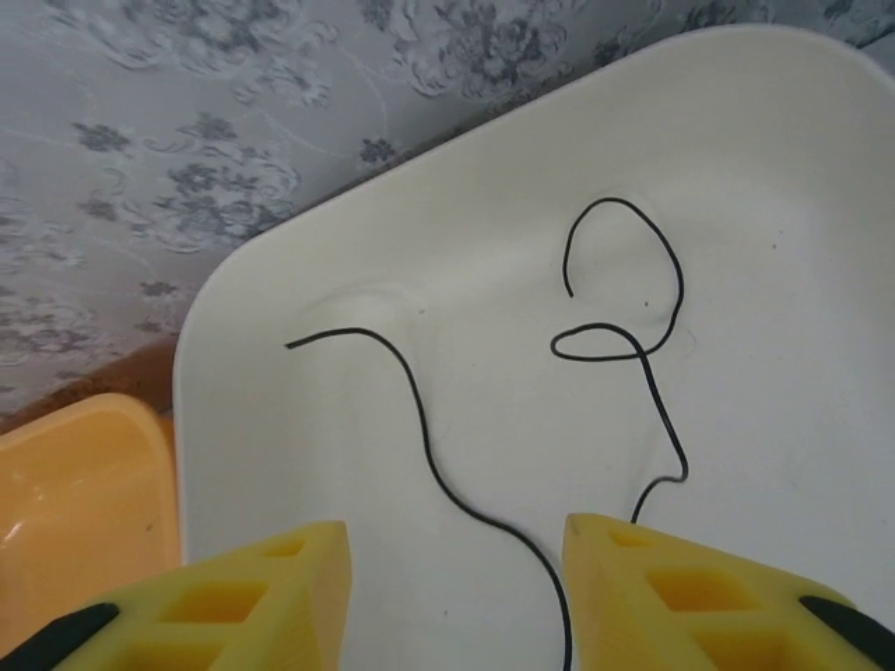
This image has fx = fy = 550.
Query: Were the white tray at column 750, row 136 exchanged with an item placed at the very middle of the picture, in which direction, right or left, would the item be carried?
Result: right
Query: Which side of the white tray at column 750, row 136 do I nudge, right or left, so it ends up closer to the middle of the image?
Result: right
